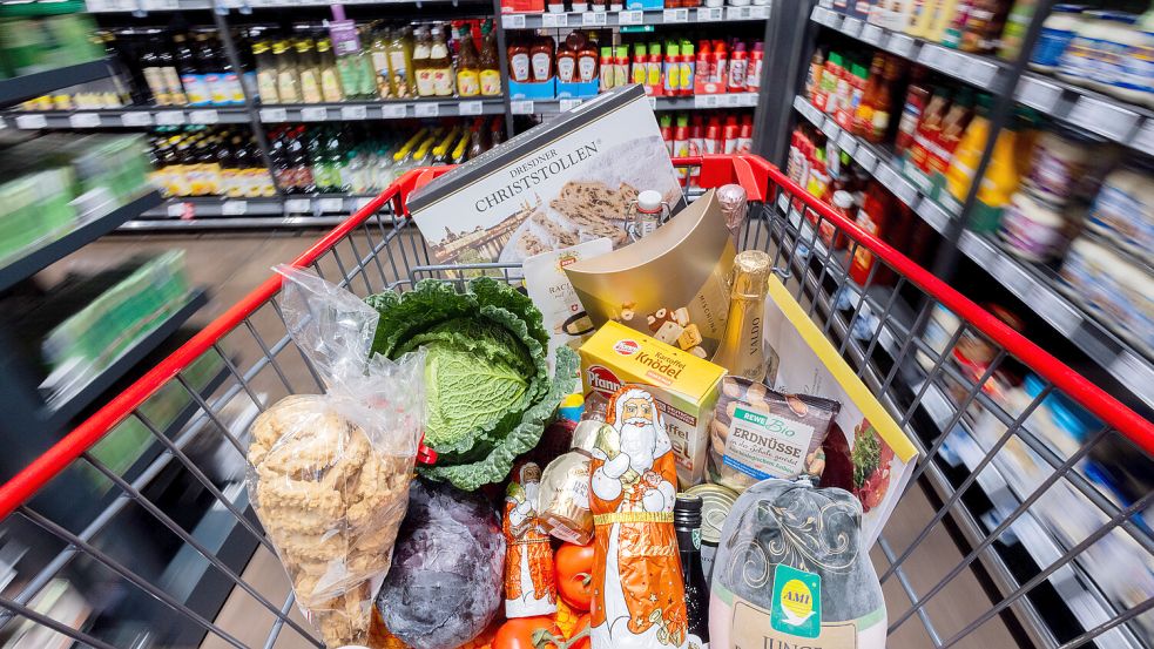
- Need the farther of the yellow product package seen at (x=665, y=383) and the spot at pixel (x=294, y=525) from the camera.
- The yellow product package seen at (x=665, y=383)
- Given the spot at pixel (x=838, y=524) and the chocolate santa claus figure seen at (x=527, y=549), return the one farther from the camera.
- The chocolate santa claus figure seen at (x=527, y=549)
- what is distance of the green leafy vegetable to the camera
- 24.0 in
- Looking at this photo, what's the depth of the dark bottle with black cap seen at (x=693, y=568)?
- 21.4 in
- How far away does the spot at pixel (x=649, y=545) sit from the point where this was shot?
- 19.0 in
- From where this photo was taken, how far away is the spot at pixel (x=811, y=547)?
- 18.1 in
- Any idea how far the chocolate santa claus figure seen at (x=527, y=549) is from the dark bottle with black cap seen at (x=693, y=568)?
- 5.7 in
